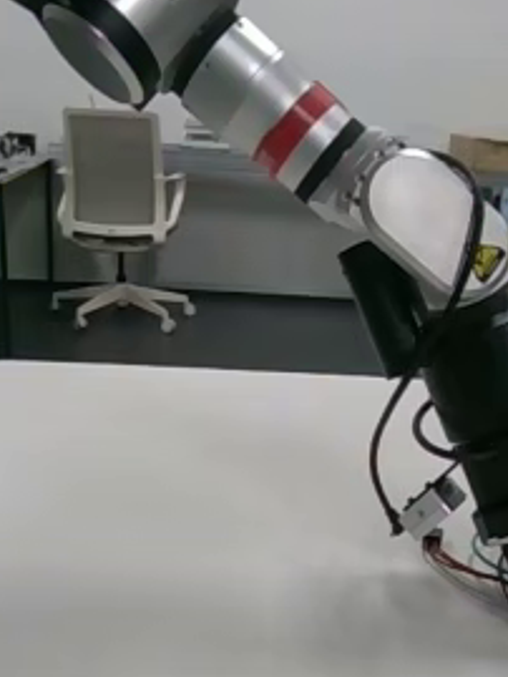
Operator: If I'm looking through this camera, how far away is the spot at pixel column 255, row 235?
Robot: Approximately 17.0 ft
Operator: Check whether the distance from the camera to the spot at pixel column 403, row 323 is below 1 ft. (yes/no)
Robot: No
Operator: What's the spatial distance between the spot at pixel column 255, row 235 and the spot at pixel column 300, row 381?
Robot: Approximately 13.0 ft
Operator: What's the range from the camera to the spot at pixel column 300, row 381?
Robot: Approximately 4.1 ft
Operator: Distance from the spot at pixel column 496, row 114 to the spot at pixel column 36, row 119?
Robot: Approximately 7.4 ft
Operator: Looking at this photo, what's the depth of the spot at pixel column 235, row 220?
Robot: Approximately 16.9 ft
